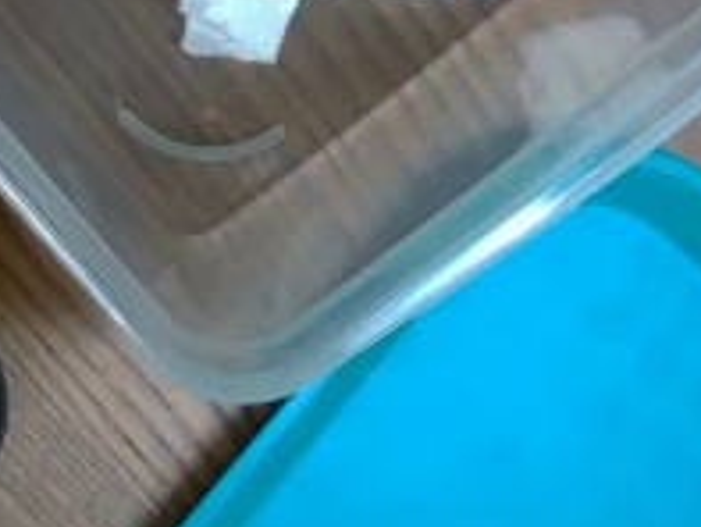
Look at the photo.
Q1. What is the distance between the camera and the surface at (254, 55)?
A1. Roughly 9.7 inches.

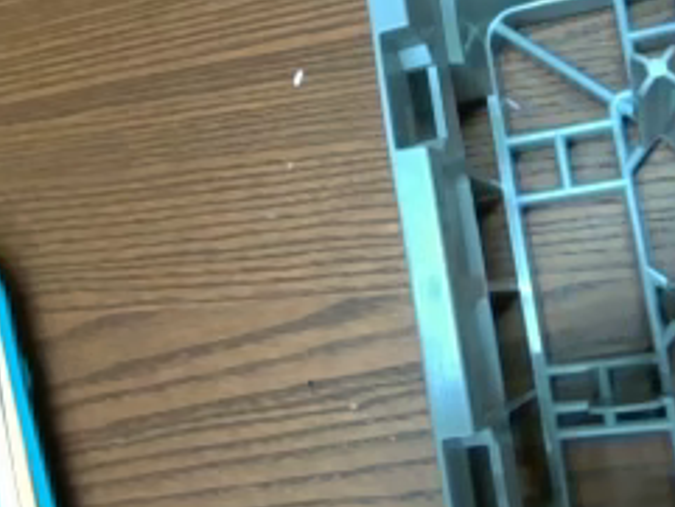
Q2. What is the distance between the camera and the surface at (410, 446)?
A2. Roughly 12.2 inches.

